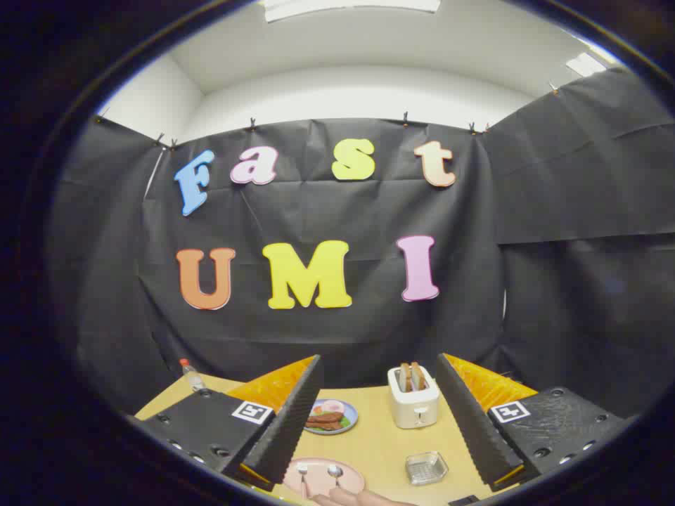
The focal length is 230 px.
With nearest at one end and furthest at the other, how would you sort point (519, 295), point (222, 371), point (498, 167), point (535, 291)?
point (535, 291) → point (519, 295) → point (498, 167) → point (222, 371)

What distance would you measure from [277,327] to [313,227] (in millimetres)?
487

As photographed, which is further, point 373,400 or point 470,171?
point 470,171

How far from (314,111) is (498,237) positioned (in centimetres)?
115.9

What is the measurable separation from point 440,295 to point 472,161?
0.76 meters

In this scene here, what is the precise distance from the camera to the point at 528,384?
1.793 ft

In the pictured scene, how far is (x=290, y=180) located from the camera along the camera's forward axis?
920 millimetres

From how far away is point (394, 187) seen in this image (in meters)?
0.91

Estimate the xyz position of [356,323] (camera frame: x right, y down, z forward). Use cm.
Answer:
(6.5, 32.2, 86.4)

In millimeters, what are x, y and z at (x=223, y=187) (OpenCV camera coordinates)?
(-555, -346, 925)

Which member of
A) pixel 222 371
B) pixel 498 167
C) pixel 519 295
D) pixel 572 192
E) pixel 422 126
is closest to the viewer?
pixel 572 192

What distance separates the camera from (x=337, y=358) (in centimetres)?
85.0

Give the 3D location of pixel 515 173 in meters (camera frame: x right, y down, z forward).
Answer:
(0.723, -0.404, 0.682)

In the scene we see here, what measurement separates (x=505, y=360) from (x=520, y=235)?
0.69 metres

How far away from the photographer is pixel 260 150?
0.93 m

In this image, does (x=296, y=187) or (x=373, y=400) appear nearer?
(x=373, y=400)

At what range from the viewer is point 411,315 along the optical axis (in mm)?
865

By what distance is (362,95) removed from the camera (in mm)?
948

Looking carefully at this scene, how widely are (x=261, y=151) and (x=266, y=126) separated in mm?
181

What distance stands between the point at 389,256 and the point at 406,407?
63.7 cm

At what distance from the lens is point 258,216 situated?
90.8 centimetres

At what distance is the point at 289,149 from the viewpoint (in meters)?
0.93

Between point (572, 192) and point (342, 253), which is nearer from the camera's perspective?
point (572, 192)
